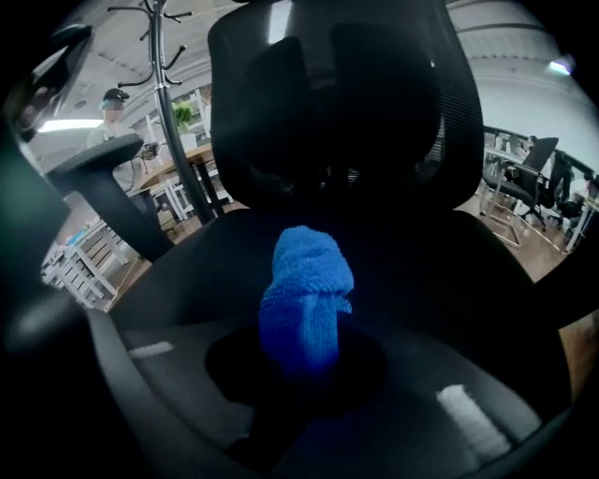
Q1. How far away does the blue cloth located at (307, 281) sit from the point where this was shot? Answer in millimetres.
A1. Its depth is about 70 millimetres.

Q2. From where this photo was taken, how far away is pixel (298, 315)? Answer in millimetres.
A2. The depth is 65 millimetres.

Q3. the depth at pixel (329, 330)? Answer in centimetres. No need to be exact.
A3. Estimated at 7 centimetres.

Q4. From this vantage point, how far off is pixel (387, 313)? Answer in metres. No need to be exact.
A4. The camera is 0.11 metres from pixel (387, 313).

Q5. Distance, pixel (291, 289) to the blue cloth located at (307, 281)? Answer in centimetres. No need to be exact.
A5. Roughly 1 centimetre in a straight line.

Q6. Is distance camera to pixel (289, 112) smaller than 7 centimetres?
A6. no

